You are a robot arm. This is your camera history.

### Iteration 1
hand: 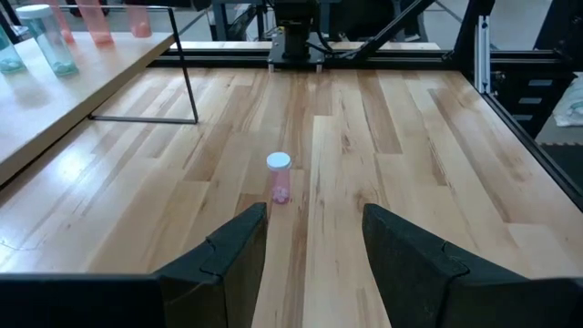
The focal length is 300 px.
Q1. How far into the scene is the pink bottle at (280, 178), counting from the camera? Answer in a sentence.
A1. Looking through the camera, the pink bottle at (280, 178) is about 13.1in away.

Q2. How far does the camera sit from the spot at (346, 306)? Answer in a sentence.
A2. The distance between the lens and the spot at (346, 306) is 10.3in.

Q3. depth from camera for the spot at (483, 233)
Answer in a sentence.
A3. Along the camera's viewing axis, the spot at (483, 233) is 12.5in out.


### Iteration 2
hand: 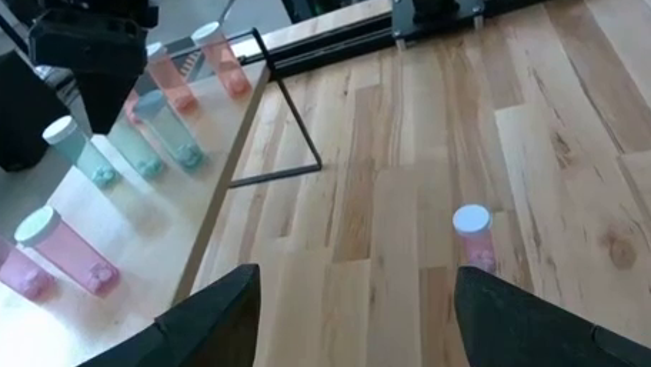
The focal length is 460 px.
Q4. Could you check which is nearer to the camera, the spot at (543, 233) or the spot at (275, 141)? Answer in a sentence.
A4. Measured from the camera, the closer of the spot at (543, 233) and the spot at (275, 141) is the spot at (543, 233).

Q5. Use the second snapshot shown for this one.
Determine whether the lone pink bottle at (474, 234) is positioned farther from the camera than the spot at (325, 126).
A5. no

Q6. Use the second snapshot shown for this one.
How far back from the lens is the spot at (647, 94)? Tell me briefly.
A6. Measured from the camera, the spot at (647, 94) is 17.6in away.

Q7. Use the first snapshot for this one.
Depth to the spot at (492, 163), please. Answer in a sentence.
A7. The z-distance from the camera to the spot at (492, 163) is 16.0in.

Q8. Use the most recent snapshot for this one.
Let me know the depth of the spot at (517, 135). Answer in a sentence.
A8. From the look of it, the spot at (517, 135) is 18.6in from the camera.

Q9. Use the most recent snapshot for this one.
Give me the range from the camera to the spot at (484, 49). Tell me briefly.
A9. The depth of the spot at (484, 49) is 23.7in.

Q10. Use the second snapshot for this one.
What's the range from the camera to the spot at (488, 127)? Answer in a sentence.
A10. The range from the camera to the spot at (488, 127) is 19.6in.

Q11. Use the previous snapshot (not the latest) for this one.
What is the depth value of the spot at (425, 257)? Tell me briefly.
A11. Measured from the camera, the spot at (425, 257) is 2.6in away.

